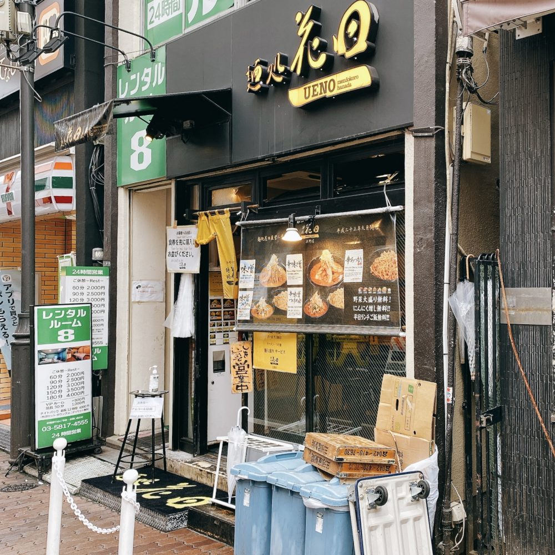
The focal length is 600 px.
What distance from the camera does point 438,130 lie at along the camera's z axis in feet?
16.7

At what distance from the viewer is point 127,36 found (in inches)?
355

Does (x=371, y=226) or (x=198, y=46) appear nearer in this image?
(x=371, y=226)

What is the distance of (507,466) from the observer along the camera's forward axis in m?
4.74

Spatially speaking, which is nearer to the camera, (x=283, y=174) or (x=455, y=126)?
(x=455, y=126)

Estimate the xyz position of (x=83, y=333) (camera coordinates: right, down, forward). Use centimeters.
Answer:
(-267, 77, 831)

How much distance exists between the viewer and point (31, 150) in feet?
27.7

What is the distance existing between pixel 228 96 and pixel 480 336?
403 centimetres

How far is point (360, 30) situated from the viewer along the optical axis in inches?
215

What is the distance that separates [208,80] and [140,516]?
5048 millimetres

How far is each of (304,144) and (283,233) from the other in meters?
1.01

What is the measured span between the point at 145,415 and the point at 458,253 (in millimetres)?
3938

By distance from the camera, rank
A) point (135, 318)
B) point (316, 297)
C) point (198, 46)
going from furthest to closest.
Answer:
point (135, 318), point (198, 46), point (316, 297)

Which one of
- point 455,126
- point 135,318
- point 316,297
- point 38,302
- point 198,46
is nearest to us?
point 455,126

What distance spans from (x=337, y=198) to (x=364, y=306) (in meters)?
1.14

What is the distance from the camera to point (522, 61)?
4.76 m

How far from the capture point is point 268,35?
654cm

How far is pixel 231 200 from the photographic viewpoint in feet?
24.7

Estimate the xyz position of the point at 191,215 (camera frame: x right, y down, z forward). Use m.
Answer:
(-1.12, -0.80, 7.85)

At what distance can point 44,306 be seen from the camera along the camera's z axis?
7.89m

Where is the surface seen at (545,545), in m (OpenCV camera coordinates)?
(2.00, 2.00, 4.50)

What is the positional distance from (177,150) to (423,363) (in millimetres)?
4405

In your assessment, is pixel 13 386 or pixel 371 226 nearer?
pixel 371 226
